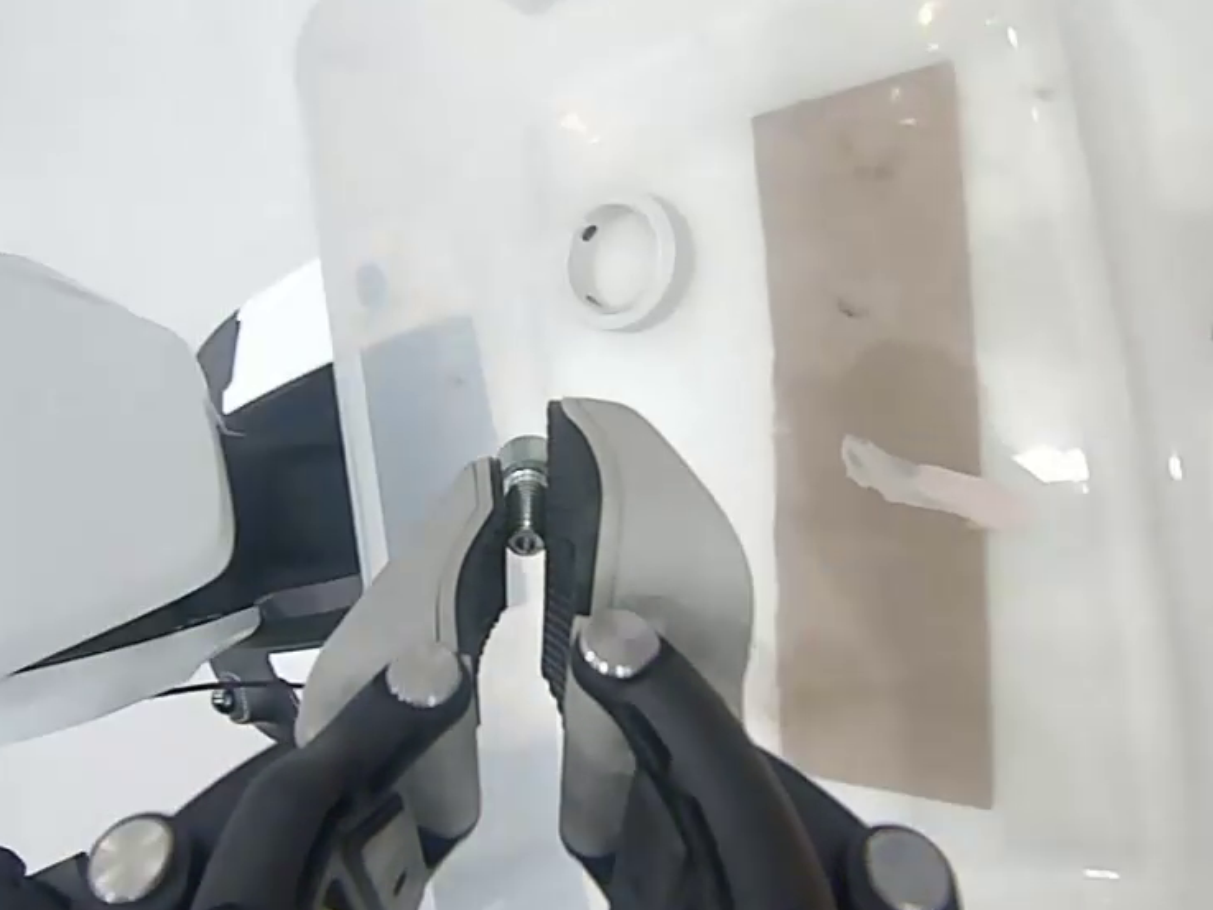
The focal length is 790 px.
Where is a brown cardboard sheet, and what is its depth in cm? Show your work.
Position in the image: (883, 593)
Endpoints: (858, 88), (890, 788)
Apparent size = sqrt((890 - 858)^2 + (788 - 88)^2) = 701 px
True size: about 21.6 cm
Depth = focal length * true size / apparent size = 790 * 21.6 / 701 = 24.3 cm
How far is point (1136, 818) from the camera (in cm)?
20.7
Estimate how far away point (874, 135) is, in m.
0.23
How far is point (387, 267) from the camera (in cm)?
26.7
